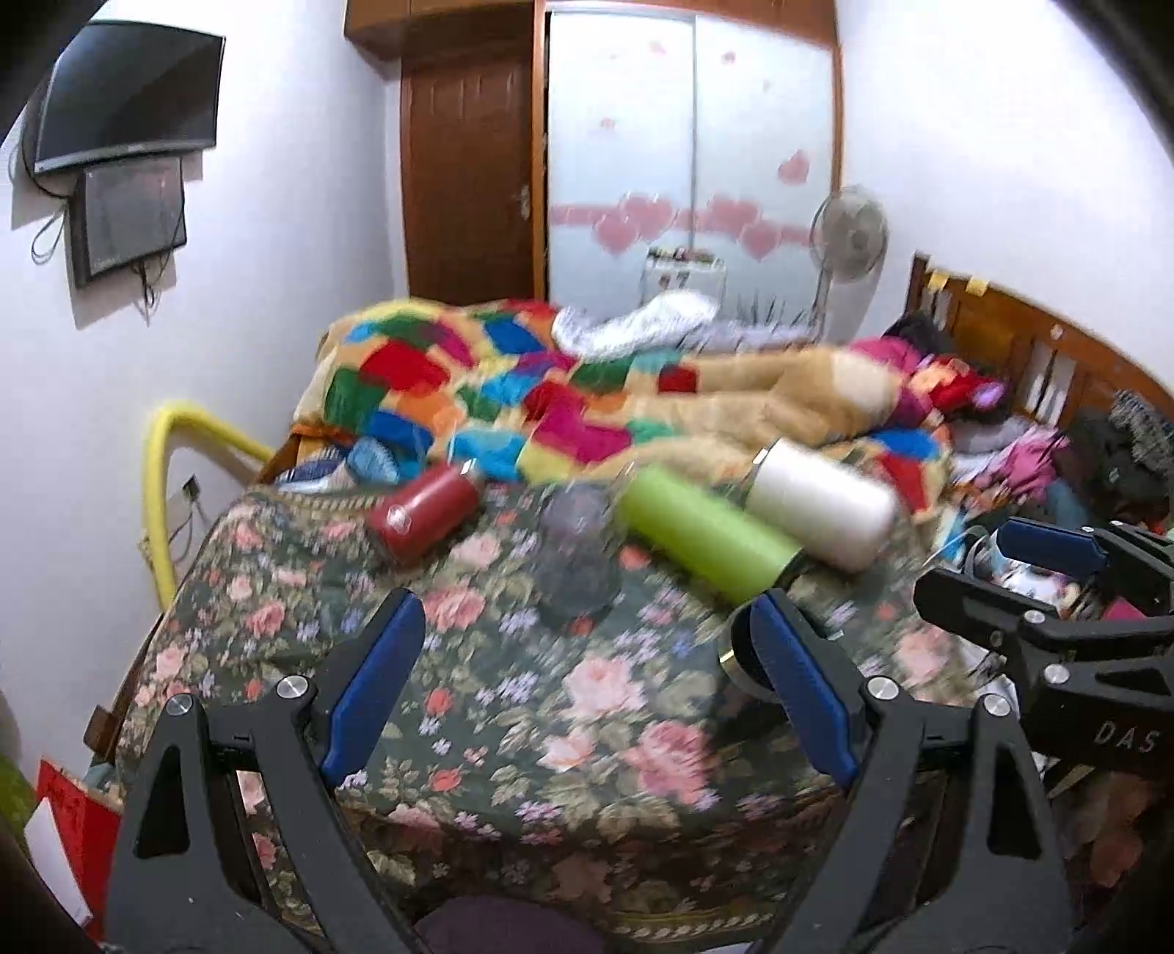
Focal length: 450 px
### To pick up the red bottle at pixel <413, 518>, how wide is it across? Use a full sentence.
The red bottle at pixel <413, 518> has a width of 6.1 cm.

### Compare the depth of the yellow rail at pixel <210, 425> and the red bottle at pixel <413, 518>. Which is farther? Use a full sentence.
Of the yellow rail at pixel <210, 425> and the red bottle at pixel <413, 518>, the one sitting further away is the yellow rail.

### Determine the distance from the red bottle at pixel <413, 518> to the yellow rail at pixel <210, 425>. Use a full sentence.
Measured in 3D, the distance from the red bottle at pixel <413, 518> to the yellow rail at pixel <210, 425> is 119.6 cm.

